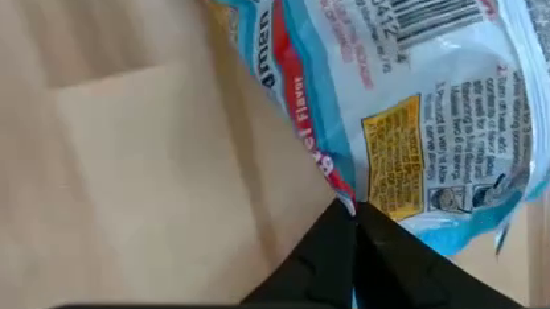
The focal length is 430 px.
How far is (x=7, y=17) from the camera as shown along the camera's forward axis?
110 mm

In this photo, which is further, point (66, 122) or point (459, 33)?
point (66, 122)

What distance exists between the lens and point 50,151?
12.1 centimetres

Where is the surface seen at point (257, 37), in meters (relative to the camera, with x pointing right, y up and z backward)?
(-0.004, 0.027, -0.098)

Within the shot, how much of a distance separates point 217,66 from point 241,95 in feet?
0.038

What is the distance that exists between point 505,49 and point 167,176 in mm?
99

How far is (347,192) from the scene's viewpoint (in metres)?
0.099

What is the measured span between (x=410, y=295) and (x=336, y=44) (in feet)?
0.180

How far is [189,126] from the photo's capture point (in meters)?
0.132

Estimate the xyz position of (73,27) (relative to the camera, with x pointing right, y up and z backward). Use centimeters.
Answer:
(-5.2, 3.3, -11.5)

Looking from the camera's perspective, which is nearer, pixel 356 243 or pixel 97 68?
pixel 356 243

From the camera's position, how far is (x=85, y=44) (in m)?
0.117

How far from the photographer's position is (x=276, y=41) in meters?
0.096

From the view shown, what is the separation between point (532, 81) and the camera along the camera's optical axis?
0.305 feet

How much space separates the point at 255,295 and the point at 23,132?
8.7 centimetres

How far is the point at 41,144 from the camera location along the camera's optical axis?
120mm

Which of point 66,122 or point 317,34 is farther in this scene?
point 66,122
